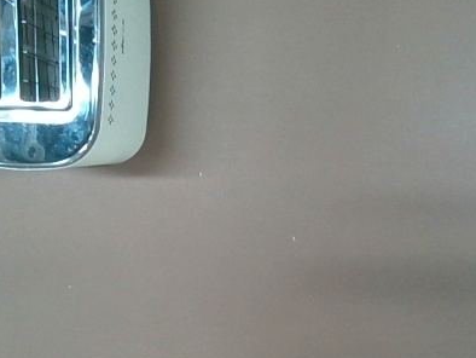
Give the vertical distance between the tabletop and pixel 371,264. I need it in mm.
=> 0
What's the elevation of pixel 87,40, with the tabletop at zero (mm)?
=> 162
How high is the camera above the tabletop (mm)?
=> 576
